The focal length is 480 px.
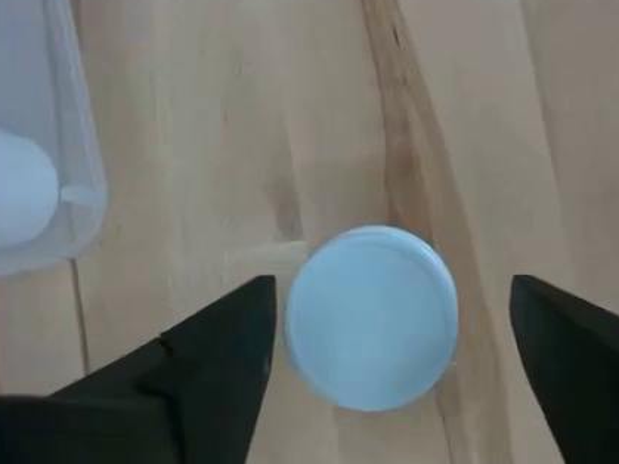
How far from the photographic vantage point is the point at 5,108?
0.193 m

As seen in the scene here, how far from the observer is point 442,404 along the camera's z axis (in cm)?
16.0

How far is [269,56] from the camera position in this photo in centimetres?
17.6

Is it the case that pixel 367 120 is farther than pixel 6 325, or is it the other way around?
pixel 6 325

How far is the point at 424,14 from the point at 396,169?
57mm

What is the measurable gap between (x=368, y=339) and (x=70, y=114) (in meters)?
0.152

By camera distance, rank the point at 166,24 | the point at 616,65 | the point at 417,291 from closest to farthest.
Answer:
the point at 417,291
the point at 616,65
the point at 166,24

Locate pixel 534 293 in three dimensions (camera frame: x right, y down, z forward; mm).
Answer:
(45, 12, 92)

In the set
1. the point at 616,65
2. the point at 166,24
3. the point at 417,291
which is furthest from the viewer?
the point at 166,24

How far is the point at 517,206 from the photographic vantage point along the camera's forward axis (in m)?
0.158

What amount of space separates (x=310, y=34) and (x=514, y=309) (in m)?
0.122

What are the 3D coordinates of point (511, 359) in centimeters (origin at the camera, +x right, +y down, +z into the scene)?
(6.8, 4.3, 15.6)

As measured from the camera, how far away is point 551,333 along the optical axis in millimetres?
85

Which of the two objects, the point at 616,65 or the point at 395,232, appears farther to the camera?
the point at 616,65

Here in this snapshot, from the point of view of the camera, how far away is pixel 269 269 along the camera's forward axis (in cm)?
17.3

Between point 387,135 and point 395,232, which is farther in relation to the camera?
point 387,135

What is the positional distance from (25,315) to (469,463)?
6.57 inches

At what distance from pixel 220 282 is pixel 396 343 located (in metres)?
0.095

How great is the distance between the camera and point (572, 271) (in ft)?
0.503

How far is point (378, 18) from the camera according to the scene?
0.554ft

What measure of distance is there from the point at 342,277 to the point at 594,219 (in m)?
0.107

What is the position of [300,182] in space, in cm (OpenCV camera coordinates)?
(-0.3, -1.8, 17.2)

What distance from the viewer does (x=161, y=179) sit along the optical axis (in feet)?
0.594
